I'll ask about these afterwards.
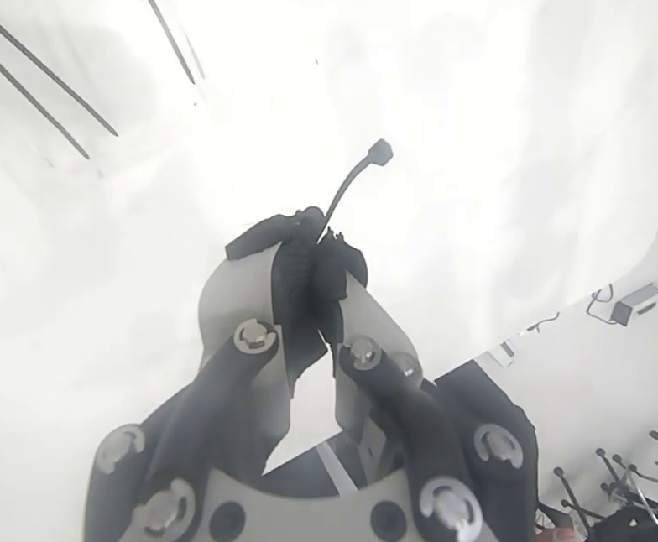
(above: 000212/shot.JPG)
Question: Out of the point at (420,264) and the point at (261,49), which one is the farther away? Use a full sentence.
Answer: Of the two, the point at (420,264) and the point at (261,49), the farther is the point at (420,264).

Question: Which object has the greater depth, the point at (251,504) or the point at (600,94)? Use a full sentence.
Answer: Ranking the point at (251,504) and the point at (600,94) by depth, the farther comes out as the point at (600,94).

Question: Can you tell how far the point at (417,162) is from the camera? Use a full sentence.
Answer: The depth at the point at (417,162) is 27.7 cm.

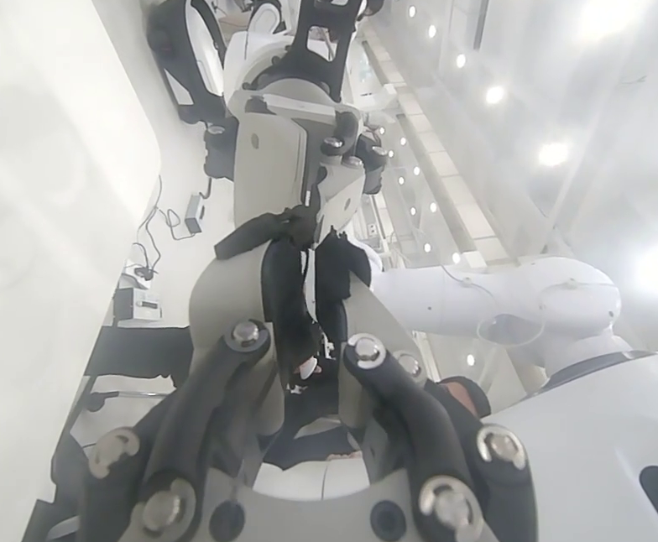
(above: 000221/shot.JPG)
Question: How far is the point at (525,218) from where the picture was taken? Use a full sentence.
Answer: The camera is separated from the point at (525,218) by 461.4 cm.

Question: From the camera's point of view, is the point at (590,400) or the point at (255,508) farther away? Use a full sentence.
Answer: For the point at (255,508) versus the point at (590,400), the deeper object is the point at (590,400).

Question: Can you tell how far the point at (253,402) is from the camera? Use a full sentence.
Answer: The image puts the point at (253,402) at a depth of 9.1 cm.

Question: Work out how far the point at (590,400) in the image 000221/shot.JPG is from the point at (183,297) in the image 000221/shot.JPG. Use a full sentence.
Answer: A string stretched from the point at (590,400) in the image 000221/shot.JPG to the point at (183,297) in the image 000221/shot.JPG would measure 220.1 cm.

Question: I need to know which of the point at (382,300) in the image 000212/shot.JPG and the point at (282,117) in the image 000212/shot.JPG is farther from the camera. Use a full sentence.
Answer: Comparing the point at (282,117) in the image 000212/shot.JPG and the point at (382,300) in the image 000212/shot.JPG, the more distant object is the point at (382,300) in the image 000212/shot.JPG.

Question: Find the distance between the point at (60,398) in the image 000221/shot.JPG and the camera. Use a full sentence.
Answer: From where the picture was taken, the point at (60,398) in the image 000221/shot.JPG is about 33.4 cm away.

